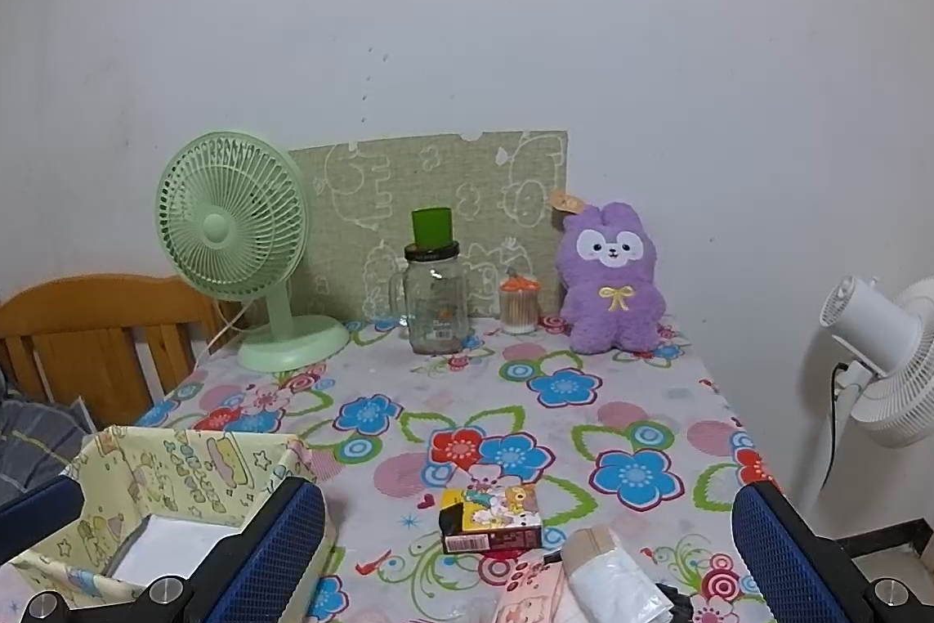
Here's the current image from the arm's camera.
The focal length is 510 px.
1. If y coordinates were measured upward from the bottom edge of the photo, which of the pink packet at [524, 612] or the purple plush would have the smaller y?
The pink packet.
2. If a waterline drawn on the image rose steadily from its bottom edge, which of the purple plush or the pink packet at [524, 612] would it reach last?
The purple plush.
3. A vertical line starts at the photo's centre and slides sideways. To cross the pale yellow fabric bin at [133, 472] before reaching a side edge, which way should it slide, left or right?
Left.
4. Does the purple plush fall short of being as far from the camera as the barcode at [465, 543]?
No.
